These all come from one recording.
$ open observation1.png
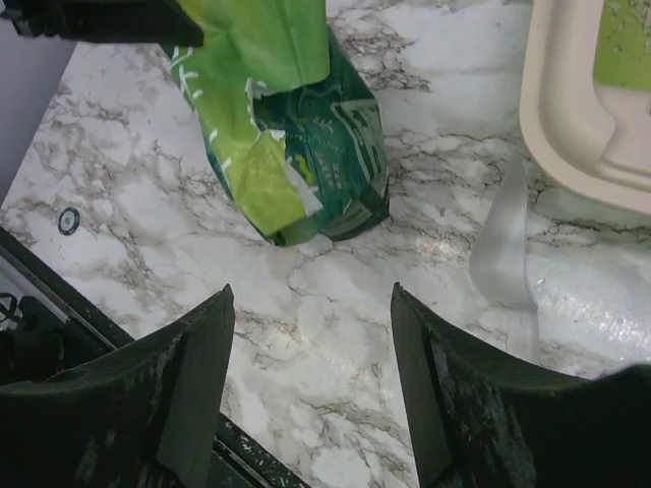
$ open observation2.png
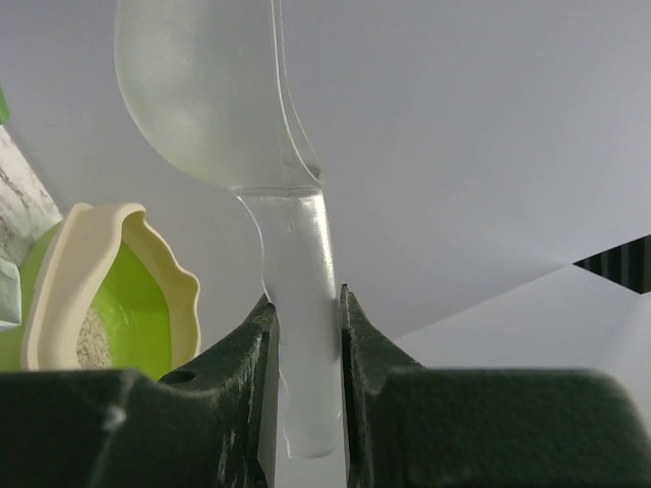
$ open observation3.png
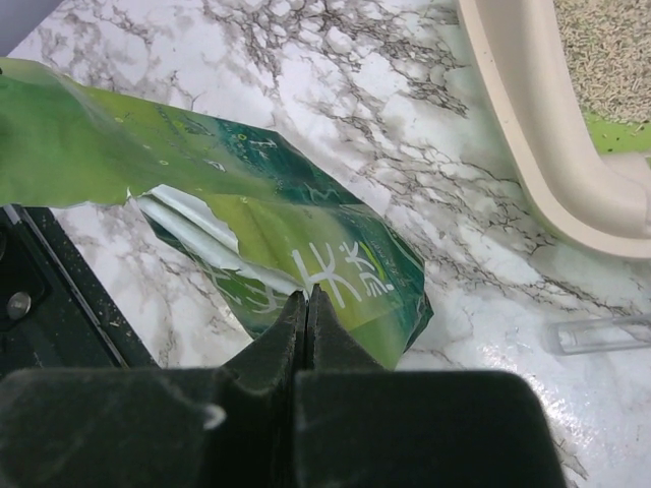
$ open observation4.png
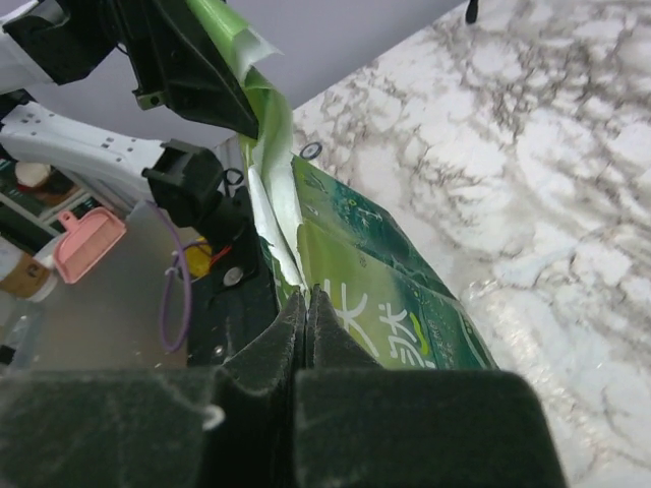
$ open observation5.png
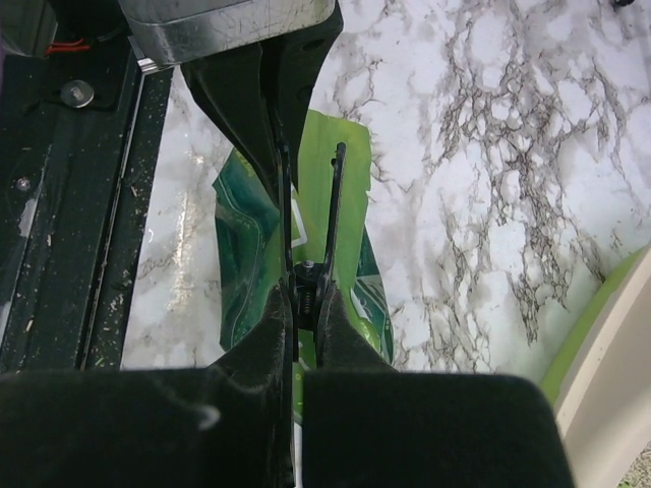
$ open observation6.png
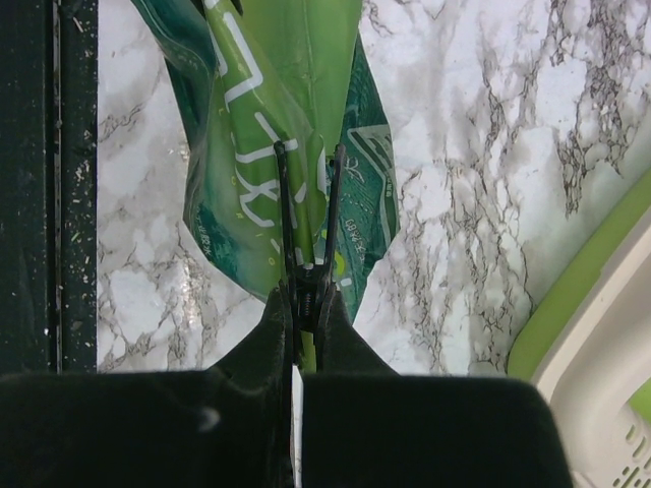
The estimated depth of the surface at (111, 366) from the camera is 12.4 inches.
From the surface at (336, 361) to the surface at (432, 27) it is 12.1 inches.
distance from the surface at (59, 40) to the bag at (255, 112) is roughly 10.3 inches
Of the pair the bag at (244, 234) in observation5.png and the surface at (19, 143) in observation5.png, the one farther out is the surface at (19, 143) in observation5.png.
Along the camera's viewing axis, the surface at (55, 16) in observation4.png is 12.2 inches out.
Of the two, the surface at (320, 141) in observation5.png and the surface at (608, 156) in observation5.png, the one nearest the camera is the surface at (320, 141) in observation5.png.
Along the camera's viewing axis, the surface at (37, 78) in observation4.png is 14.4 inches out.
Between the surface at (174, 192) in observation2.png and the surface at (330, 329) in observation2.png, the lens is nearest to the surface at (330, 329) in observation2.png.
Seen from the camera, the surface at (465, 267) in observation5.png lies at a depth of 15.7 inches.
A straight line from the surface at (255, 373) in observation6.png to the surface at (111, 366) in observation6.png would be 11.6 inches long.
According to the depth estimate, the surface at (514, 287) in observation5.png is 15.8 inches from the camera.
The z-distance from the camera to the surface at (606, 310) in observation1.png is 11.6 inches.
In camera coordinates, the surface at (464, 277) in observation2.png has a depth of 35.6 inches.
